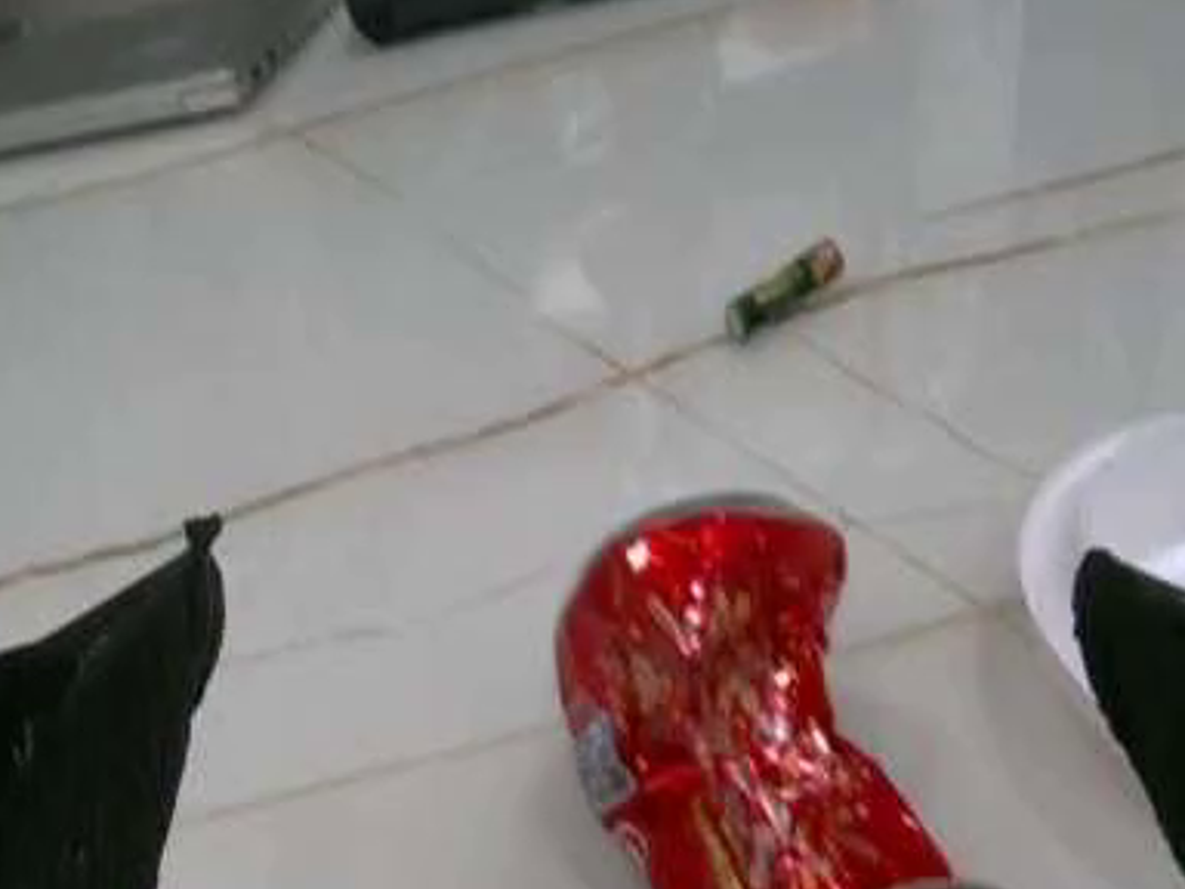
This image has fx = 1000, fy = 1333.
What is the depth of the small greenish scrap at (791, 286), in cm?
31.6
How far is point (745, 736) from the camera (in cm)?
17.6
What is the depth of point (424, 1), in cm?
57.8
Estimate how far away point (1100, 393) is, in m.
0.265
